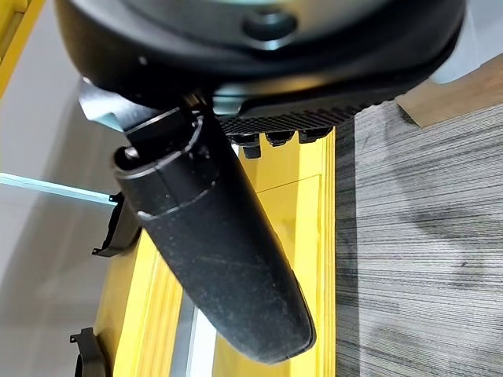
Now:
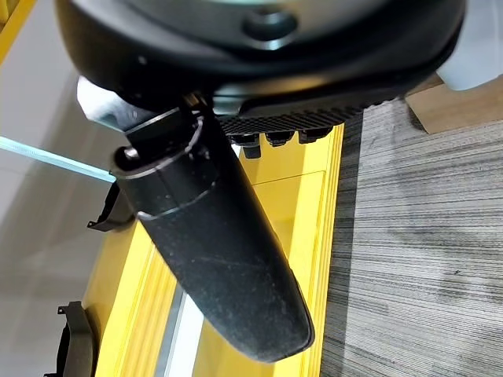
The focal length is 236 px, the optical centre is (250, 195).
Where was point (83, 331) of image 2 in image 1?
[95, 357]
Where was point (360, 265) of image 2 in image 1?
[366, 265]
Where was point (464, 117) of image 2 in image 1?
[453, 108]
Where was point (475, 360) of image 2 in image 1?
[492, 353]
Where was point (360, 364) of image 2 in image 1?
[376, 366]
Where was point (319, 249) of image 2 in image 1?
[323, 253]
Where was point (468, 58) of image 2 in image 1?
hidden
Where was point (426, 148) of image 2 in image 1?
[419, 141]
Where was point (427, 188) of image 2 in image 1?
[425, 182]
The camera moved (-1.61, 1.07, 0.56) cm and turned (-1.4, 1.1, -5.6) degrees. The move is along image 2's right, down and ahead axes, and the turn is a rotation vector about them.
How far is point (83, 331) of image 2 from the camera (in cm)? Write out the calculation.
In image 1: (95, 357)
Lens distortion: small
With the camera's turn undone = (95, 357) rotated by (1.4, -1.1, 5.6) degrees = (76, 335)
Disparity in x = 76 - 83 = -7 px, too small to triangulate
Depth by eye: about 39.2 cm
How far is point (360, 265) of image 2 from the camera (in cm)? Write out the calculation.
In image 1: (366, 265)
Lens distortion: small
With the camera's turn undone = (366, 265) rotated by (1.4, -1.1, 5.6) degrees = (353, 269)
Disparity in x = 353 - 360 = -7 px, too small to triangulate
Depth by eye: about 66.3 cm
